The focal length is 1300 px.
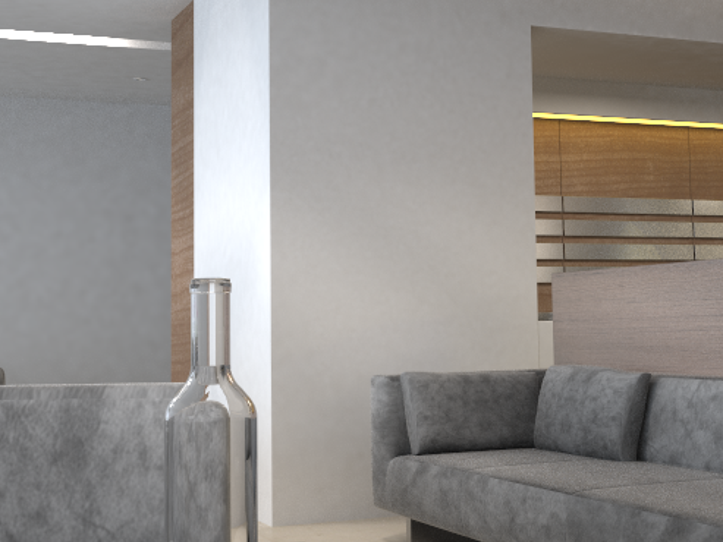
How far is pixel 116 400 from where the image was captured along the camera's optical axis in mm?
1096

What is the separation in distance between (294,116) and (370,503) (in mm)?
1662

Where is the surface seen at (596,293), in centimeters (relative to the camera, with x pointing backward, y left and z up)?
(-496, -91, -9)

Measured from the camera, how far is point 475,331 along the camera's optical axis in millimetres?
5733

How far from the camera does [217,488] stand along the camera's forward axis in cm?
72

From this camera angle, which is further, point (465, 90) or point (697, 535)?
point (465, 90)

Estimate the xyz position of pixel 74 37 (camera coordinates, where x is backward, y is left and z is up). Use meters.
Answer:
(-7.73, 1.69, 1.38)

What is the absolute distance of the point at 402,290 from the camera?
221 inches

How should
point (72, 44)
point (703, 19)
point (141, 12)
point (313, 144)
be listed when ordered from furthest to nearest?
point (72, 44)
point (141, 12)
point (703, 19)
point (313, 144)

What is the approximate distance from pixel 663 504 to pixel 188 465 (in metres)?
2.71

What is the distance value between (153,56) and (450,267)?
3.22 m

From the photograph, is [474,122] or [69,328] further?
[69,328]

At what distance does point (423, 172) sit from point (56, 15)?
252 centimetres

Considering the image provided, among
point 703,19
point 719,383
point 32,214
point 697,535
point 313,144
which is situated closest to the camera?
point 697,535

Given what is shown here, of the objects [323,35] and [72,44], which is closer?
[323,35]

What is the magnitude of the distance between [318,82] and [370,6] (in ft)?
1.40

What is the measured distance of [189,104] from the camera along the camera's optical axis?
6.75 meters

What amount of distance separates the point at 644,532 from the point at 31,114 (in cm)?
728

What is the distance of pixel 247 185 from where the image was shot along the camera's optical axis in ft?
18.8

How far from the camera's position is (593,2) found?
6032mm

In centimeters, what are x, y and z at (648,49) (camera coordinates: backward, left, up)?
(-643, -145, 112)

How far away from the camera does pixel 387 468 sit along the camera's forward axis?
4.79 metres

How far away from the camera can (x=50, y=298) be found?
955 centimetres
